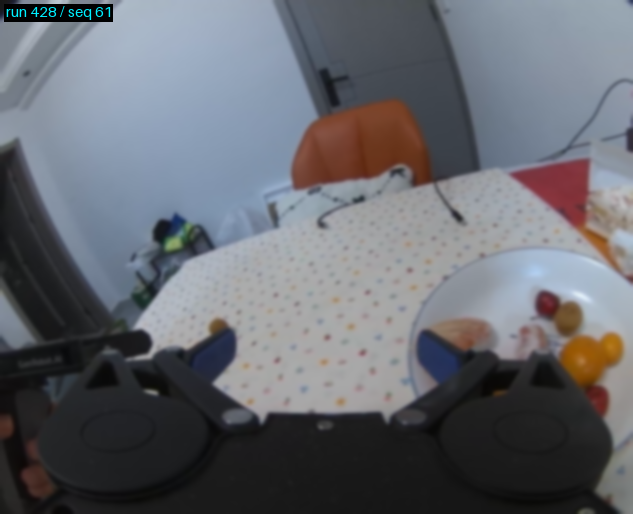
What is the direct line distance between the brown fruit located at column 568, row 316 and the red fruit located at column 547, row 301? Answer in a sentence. A string stretched from the brown fruit located at column 568, row 316 to the red fruit located at column 547, row 301 would measure 2.5 centimeters.
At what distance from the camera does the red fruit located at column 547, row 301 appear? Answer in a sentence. From the viewpoint of this photo, the red fruit located at column 547, row 301 is 19.1 centimeters away.
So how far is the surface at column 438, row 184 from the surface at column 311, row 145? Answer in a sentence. The estimated distance from the surface at column 311, row 145 to the surface at column 438, row 184 is 56.7 centimeters.
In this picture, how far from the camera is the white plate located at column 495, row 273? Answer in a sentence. The image puts the white plate located at column 495, row 273 at a depth of 23.9 centimeters.
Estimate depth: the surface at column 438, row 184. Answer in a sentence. From the lens, the surface at column 438, row 184 is about 52.7 centimeters away.
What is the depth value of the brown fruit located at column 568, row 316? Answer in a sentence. The brown fruit located at column 568, row 316 sits 16.9 centimeters from the camera.
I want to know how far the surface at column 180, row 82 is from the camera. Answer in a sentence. The camera is separated from the surface at column 180, row 82 by 143.8 centimeters.
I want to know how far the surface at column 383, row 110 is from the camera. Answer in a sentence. The surface at column 383, row 110 is at a depth of 83.1 centimeters.
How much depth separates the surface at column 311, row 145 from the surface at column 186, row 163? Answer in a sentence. Along the depth axis, the surface at column 186, row 163 lies beyond the surface at column 311, row 145 by 75.5 centimeters.
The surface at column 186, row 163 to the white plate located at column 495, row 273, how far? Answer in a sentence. The real-world distance between the surface at column 186, row 163 and the white plate located at column 495, row 273 is approximately 194.2 centimeters.
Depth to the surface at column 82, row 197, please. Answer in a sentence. The surface at column 82, row 197 has a depth from the camera of 182.6 centimeters.
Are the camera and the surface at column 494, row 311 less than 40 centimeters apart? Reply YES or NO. YES
